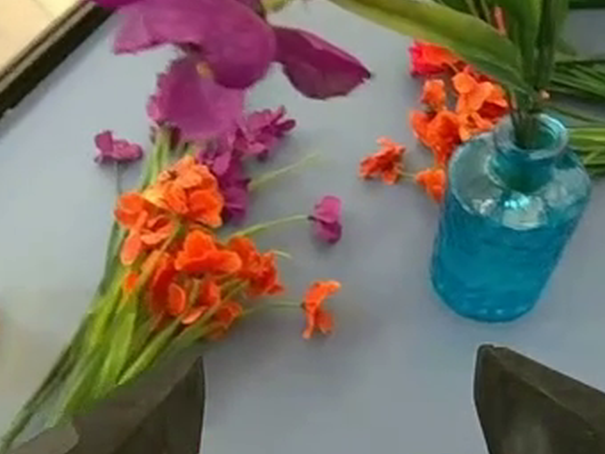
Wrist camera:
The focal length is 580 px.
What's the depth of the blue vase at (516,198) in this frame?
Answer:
9.8 inches
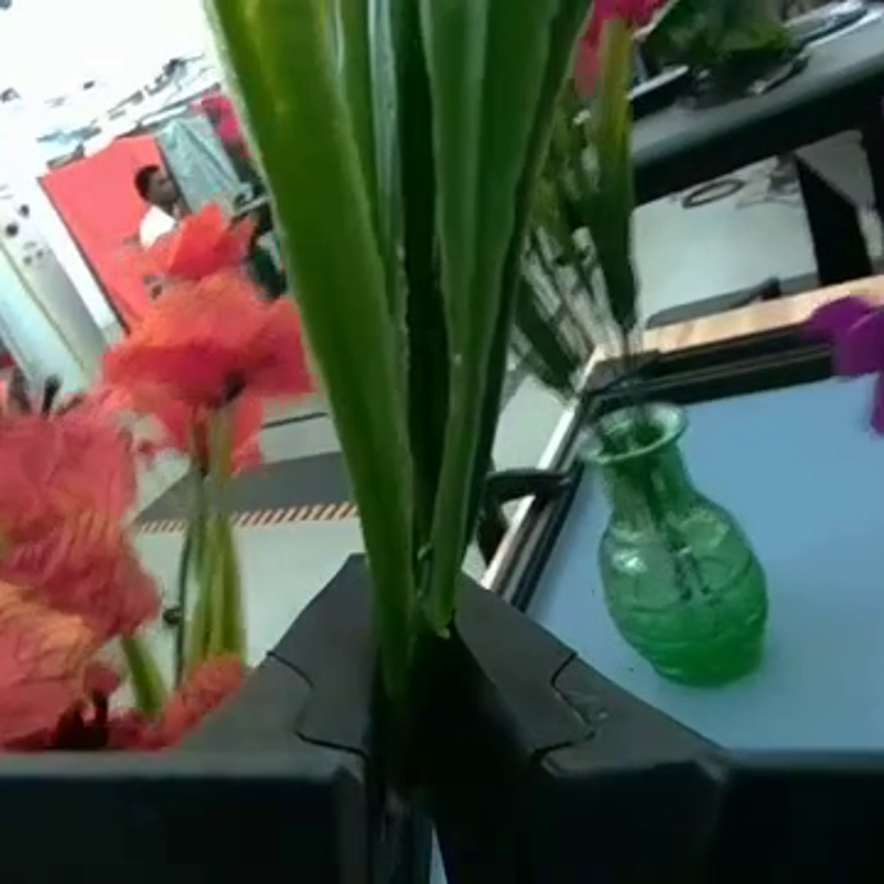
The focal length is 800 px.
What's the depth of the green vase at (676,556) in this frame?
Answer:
14.4 inches
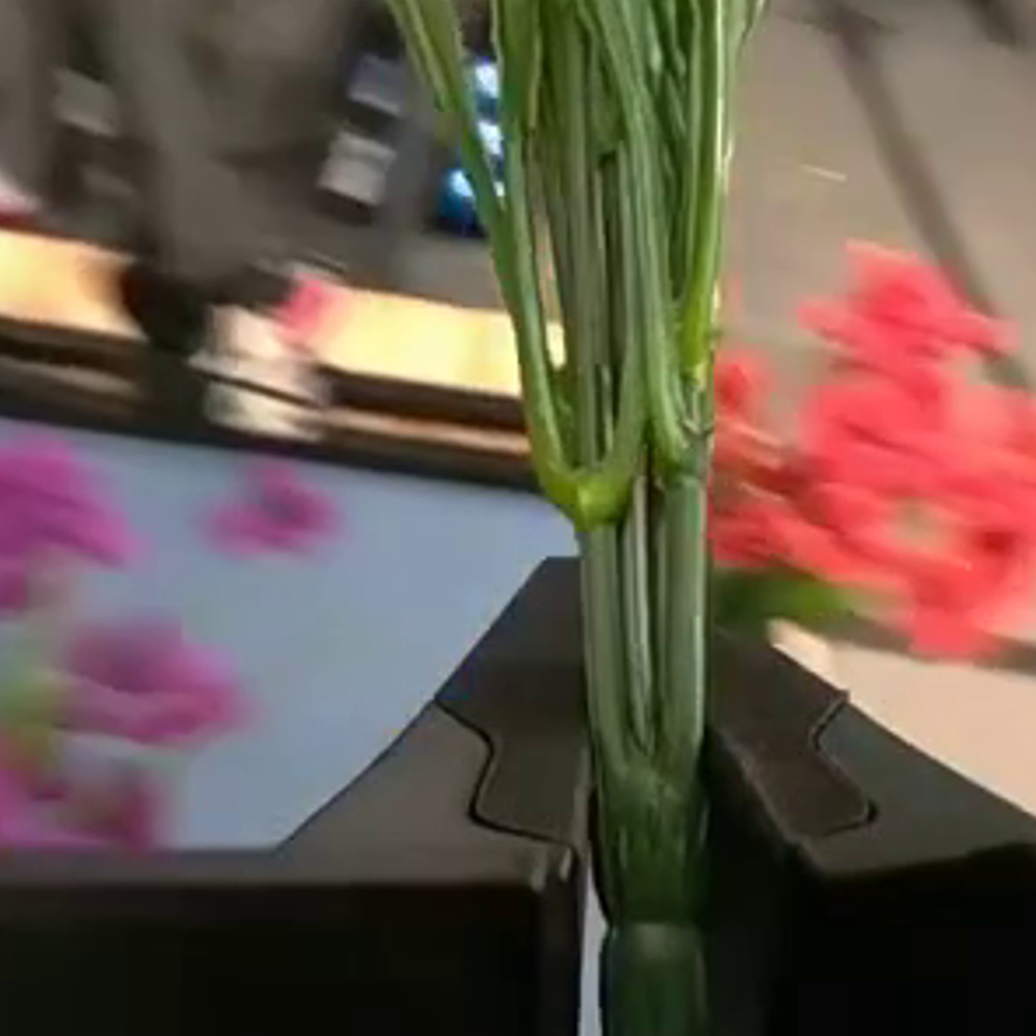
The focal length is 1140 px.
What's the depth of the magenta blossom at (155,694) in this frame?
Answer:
22.8 inches
